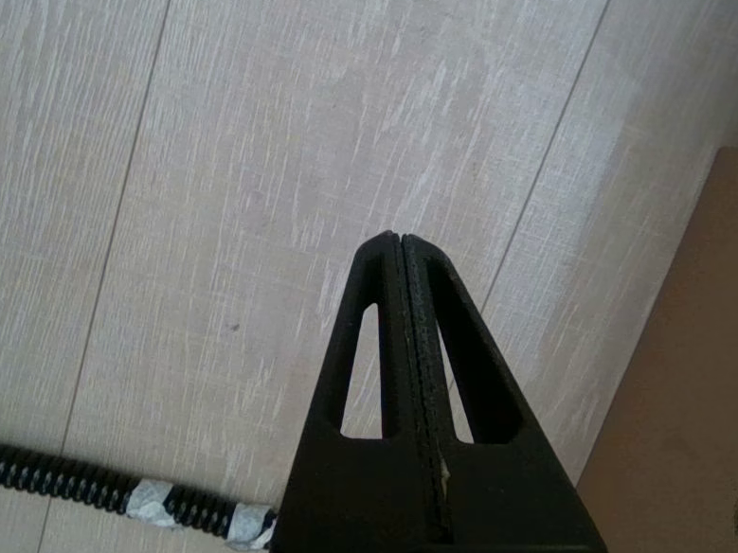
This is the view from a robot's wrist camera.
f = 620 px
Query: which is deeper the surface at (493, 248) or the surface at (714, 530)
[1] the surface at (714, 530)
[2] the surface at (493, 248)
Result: 2
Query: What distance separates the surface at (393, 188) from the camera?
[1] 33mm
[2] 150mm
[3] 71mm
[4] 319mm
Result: 4
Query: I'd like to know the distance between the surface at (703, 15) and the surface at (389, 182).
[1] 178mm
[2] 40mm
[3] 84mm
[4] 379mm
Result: 1
